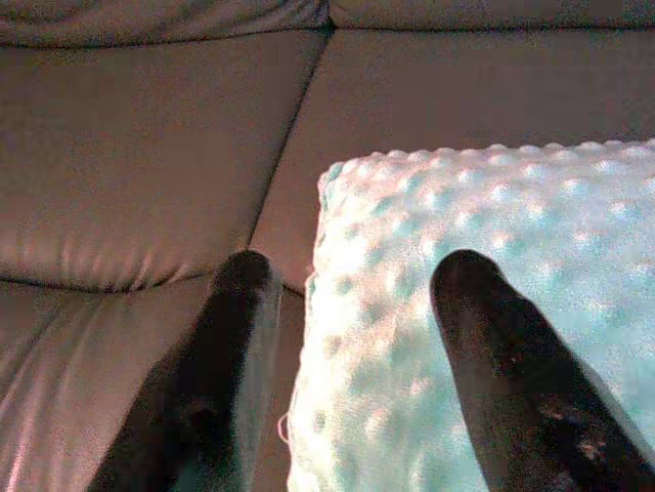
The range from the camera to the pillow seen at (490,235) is 16.3 centimetres.
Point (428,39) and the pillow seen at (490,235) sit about 28.3 centimetres from each other.
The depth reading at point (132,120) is 38.4 centimetres.
